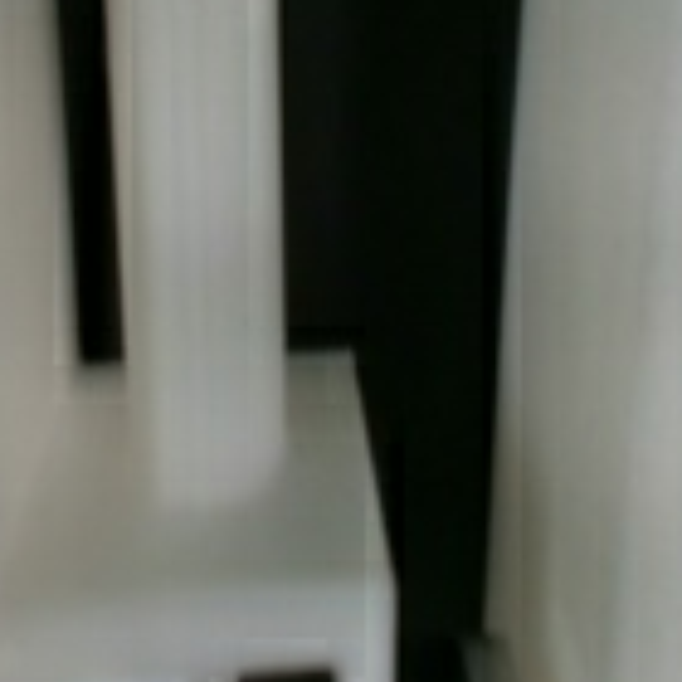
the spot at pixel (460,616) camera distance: 9.2 centimetres
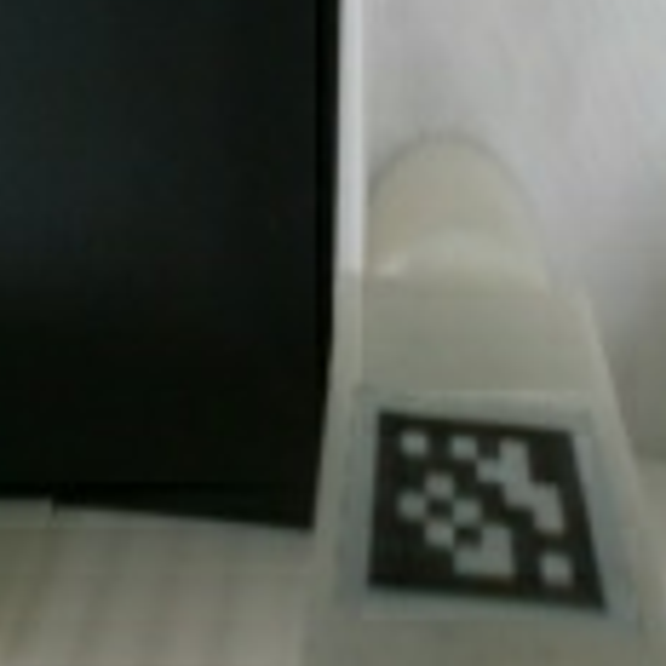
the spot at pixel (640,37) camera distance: 13.5 centimetres
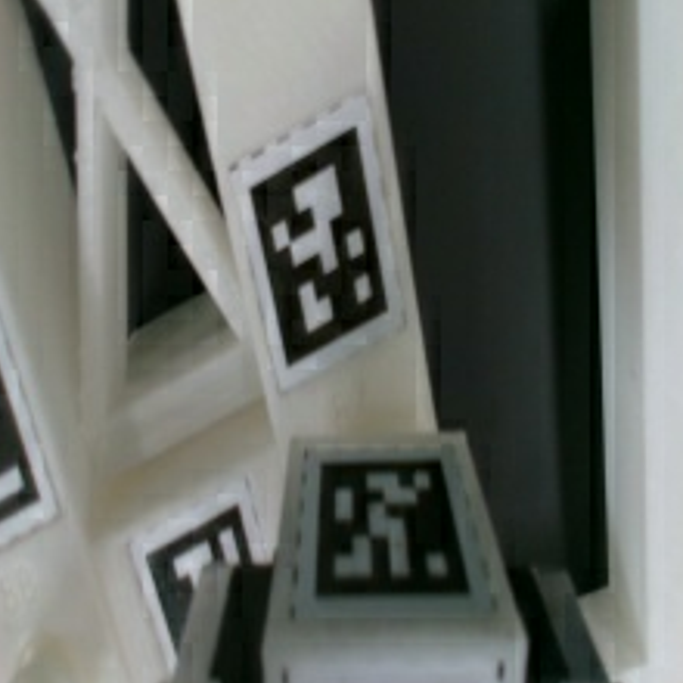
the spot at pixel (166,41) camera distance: 17.3 centimetres
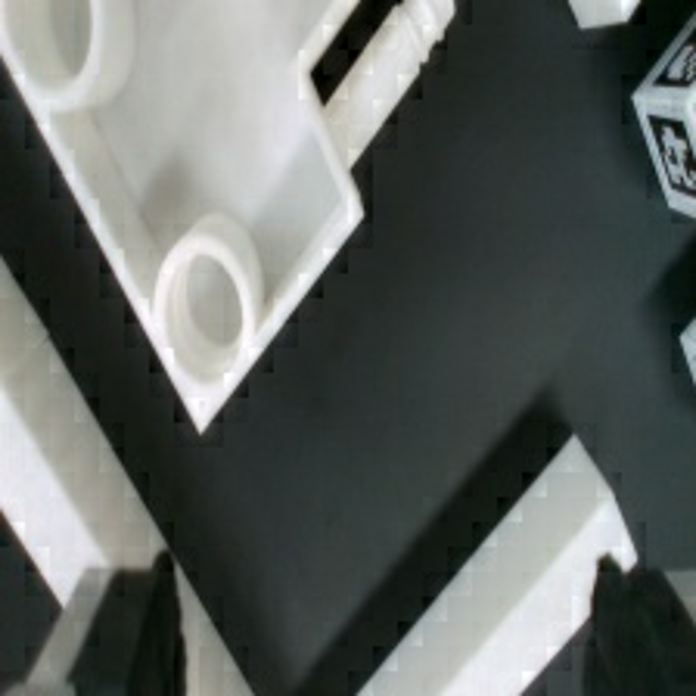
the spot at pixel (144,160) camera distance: 17.9 centimetres
